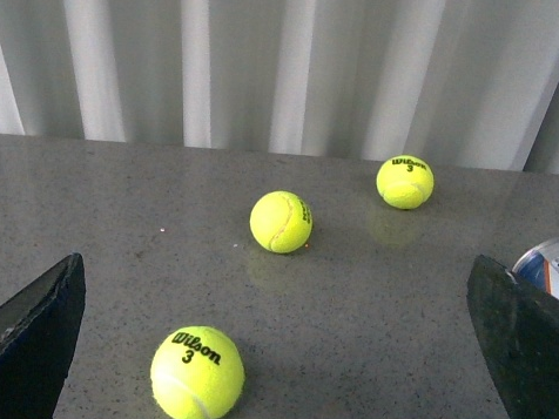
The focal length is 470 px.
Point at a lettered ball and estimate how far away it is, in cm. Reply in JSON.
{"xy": [403, 177], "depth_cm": 57.2}
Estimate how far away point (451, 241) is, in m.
0.55
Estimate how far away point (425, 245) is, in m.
0.54
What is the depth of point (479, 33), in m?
0.61
